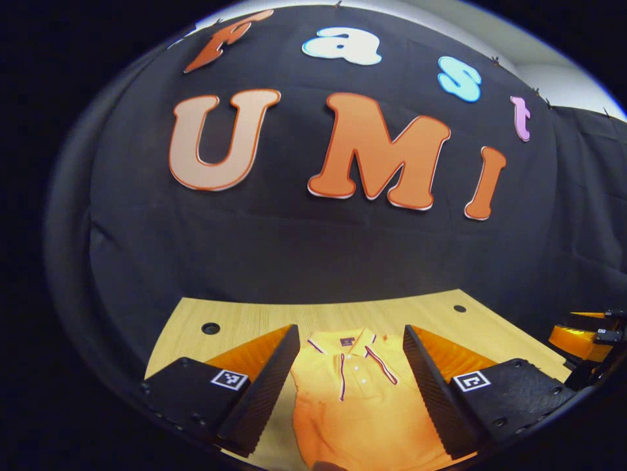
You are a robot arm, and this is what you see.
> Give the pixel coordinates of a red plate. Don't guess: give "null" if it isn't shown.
null
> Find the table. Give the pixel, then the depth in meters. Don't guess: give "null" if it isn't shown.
column 247, row 320, 0.57 meters
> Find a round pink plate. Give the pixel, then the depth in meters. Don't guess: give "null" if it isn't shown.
null
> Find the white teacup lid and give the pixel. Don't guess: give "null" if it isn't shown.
null
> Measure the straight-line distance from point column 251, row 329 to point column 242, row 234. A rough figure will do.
About 0.31 meters
